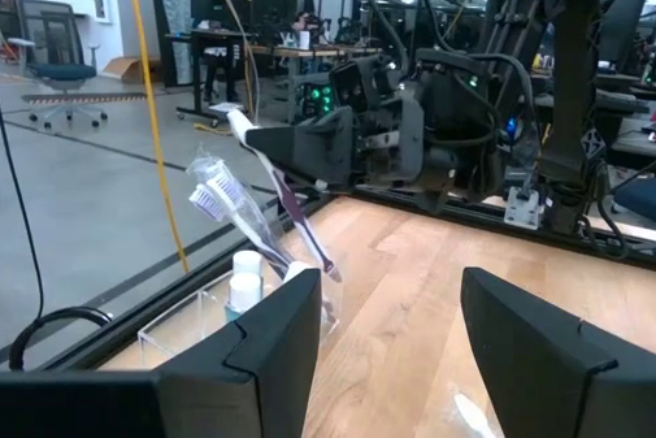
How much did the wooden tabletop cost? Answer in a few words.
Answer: Can't tell from the photo.
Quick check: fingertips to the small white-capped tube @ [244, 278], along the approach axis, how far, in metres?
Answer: about 0.178m
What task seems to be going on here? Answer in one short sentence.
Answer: A robot arm seems to be moving a toothbrush into or out of a clear container.
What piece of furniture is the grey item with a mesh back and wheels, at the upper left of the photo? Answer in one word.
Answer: Chair
